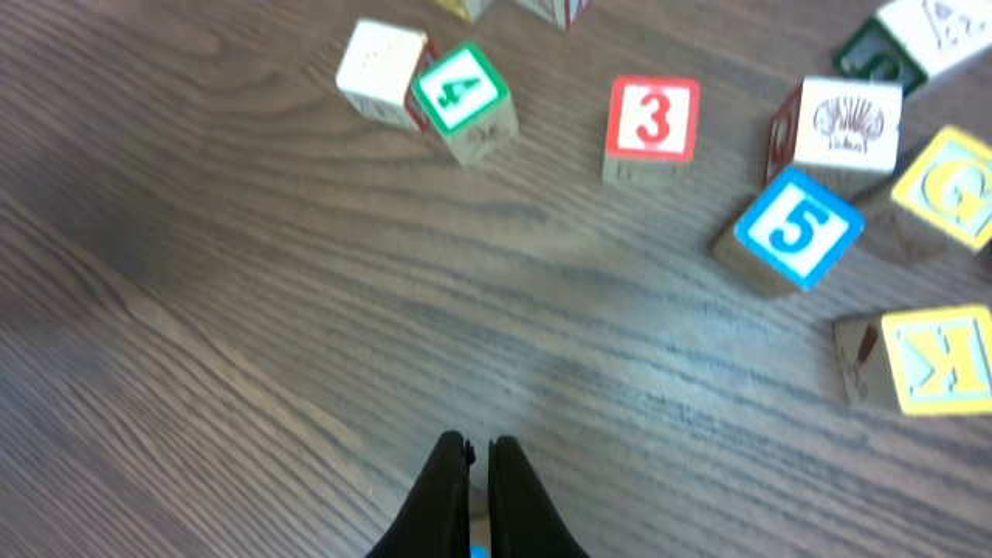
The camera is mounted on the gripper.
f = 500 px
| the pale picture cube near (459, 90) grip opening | 3 cm |
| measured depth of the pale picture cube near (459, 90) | 19 cm |
